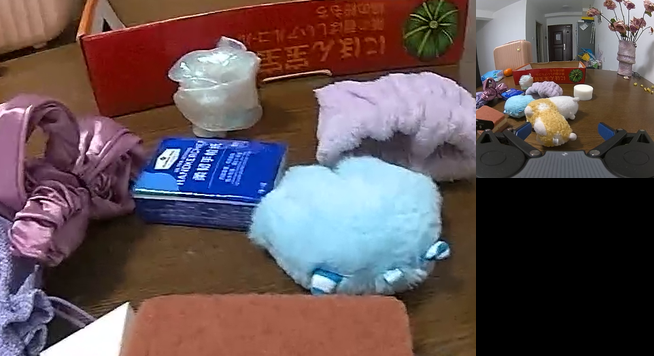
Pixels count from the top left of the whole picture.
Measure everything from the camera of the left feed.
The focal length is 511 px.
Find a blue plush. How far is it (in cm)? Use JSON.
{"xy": [350, 223], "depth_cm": 20.7}
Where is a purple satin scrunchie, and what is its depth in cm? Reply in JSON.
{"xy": [44, 169], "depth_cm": 22.9}
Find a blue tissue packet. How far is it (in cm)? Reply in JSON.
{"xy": [210, 179], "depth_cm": 25.7}
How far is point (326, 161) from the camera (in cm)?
26.8
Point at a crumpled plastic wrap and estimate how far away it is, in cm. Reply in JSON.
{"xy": [217, 87], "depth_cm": 30.7}
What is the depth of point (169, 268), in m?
0.246
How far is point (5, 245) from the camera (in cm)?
21.3
